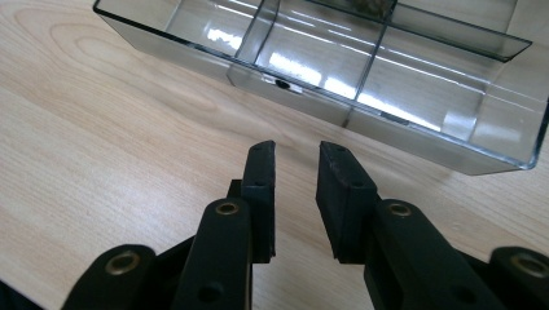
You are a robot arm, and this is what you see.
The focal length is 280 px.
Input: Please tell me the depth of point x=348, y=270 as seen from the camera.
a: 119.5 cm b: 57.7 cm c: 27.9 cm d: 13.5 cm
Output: d
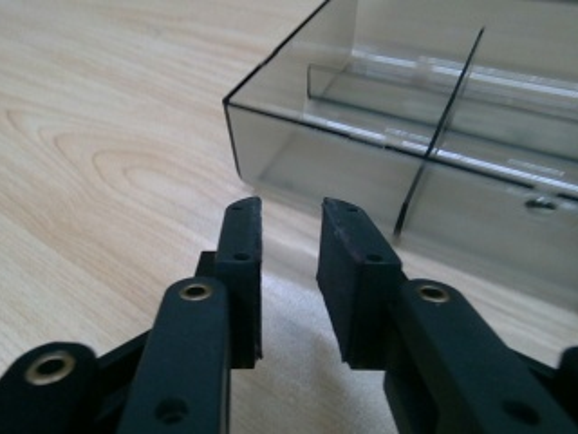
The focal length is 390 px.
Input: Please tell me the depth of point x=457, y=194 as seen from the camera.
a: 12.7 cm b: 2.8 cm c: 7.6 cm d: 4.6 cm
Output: a
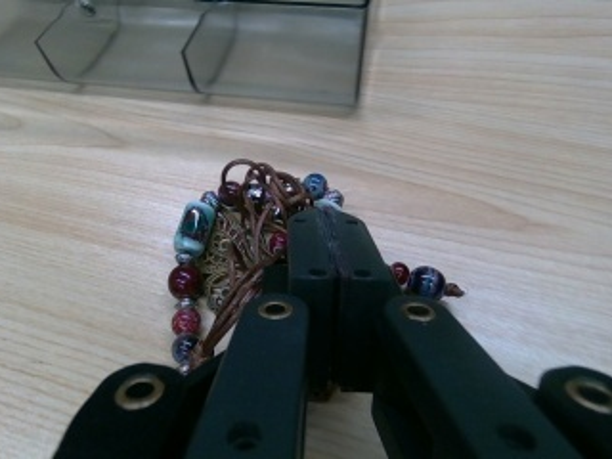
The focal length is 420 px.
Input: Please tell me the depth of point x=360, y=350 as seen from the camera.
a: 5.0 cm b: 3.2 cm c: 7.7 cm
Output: c
